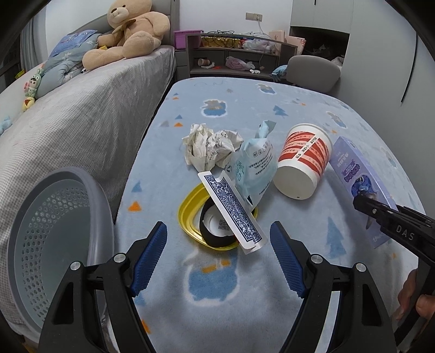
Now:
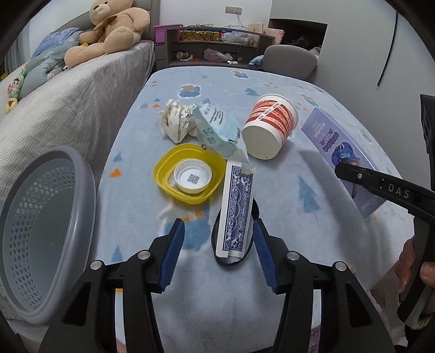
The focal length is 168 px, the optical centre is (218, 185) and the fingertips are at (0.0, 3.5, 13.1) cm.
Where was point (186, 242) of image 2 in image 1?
[211, 291]
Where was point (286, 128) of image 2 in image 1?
[323, 167]
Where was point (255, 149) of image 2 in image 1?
[287, 188]
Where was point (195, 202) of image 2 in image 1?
[222, 249]
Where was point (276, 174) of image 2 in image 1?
[306, 216]
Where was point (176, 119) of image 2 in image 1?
[203, 149]
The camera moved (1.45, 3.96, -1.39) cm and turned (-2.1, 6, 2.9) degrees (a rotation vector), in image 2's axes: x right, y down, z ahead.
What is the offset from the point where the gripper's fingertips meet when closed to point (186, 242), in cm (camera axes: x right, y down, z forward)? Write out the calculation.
Match in image 1: (211, 291)
Lens distortion: too large to triangulate
Estimated depth ≈ 14.6 cm
Right of the camera ≈ -2.9 cm
Down from the camera ≈ 5.2 cm
Offset = (right, down, depth) − fingertips = (-2.9, 5.2, 14.6) − (0.0, 3.5, 13.1) = (-2.9, 1.7, 1.5) cm
Would the fingertips close on that exact spot? no
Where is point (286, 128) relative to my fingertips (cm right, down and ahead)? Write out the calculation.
Match in image 1: (323, 167)
Lens distortion: too large to triangulate
Estimated depth ≈ 19.3 cm
Right of the camera ≈ 8.7 cm
Down from the camera ≈ -7.3 cm
Offset = (right, down, depth) − fingertips = (8.7, -7.3, 19.3) − (0.0, 3.5, 13.1) = (8.7, -10.8, 6.2) cm
Would the fingertips close on that exact spot? no
